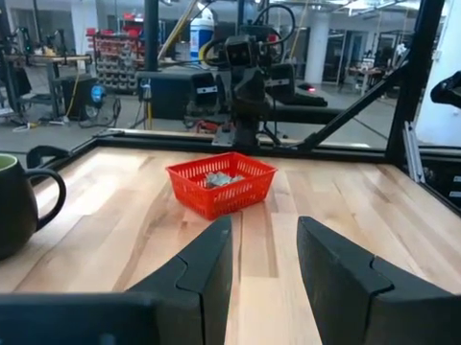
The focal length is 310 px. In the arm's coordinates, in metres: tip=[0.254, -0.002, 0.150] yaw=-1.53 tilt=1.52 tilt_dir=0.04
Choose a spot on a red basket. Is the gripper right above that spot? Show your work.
Red basket: pixel (217, 201)
Going straight down, the gripper lands: below the picture
Error right in the picture ≈ -0.031 m
Error up in the picture ≈ 0.291 m
Picture right, in the arm's axes = (cos(yaw), sin(yaw)) = (cos(-1.53), sin(-1.53)) = (0.041, -0.999)
Picture up, in the arm's axes = (-sin(yaw), cos(yaw)) = (0.999, 0.041)
Move = error right × picture right + error up × picture up = -0.031 × (0.041, -0.999) + 0.291 × (0.999, 0.041) = (0.289, 0.043) m
Target = tip + move = (0.254, -0.002) + (0.289, 0.043) = (0.543, 0.041) m
Length of the move = √(0.289² + 0.043²) = 0.292 m
Lined up (within 0.02 m)? 0.292 ≥ 0.02, so no
